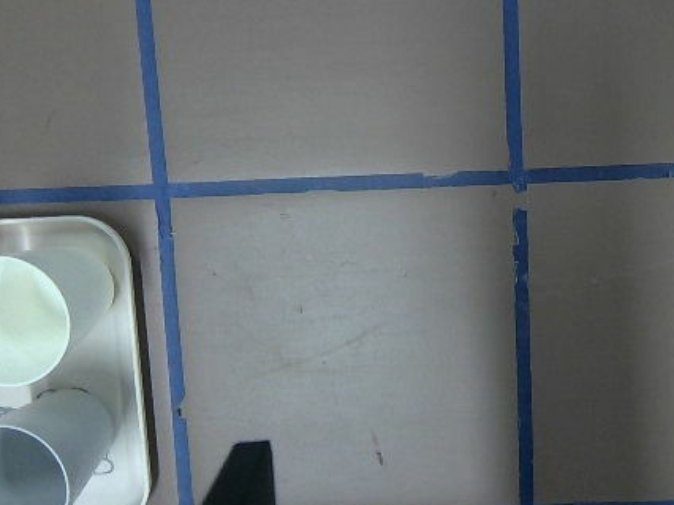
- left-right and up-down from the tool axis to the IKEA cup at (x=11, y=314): left: 29 centimetres, then down: 6 centimetres
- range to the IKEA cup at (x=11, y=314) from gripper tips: 43 centimetres
